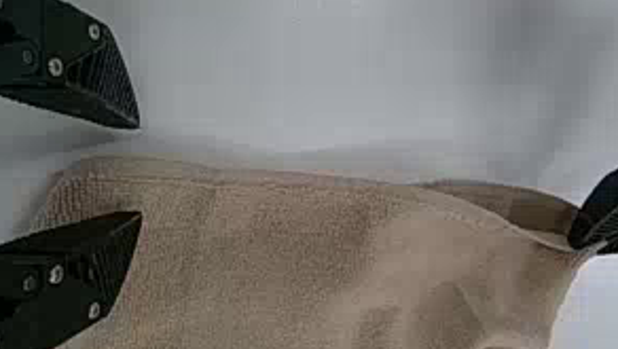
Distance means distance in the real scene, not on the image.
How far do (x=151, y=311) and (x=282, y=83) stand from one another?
0.130 m

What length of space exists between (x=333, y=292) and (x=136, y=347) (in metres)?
0.104

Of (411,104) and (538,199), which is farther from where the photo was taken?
(538,199)

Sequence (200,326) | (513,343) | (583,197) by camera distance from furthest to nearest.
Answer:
(583,197) → (513,343) → (200,326)

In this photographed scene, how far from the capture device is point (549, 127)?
36.2 cm

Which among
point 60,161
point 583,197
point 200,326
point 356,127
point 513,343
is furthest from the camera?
point 583,197

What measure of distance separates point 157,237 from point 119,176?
3.5 cm

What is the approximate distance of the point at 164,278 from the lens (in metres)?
0.218

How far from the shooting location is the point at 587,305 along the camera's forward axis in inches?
17.25

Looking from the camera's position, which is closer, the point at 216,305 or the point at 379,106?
the point at 216,305

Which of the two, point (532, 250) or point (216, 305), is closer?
point (216, 305)

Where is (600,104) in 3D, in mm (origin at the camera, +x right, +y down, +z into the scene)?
(250, -60, 398)

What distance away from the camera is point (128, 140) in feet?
0.664

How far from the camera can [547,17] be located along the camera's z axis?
13.57 inches

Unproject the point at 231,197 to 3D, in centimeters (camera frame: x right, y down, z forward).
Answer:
(-3.8, 1.1, 22.6)

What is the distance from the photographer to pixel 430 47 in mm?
288

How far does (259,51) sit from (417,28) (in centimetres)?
10.9

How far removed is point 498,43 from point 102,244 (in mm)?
283

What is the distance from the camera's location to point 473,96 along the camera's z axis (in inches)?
12.31

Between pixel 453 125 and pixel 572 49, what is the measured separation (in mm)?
147

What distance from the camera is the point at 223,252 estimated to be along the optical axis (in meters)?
0.231

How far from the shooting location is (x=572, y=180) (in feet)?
1.284

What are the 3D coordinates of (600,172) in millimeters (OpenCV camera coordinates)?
(260, -2, 413)
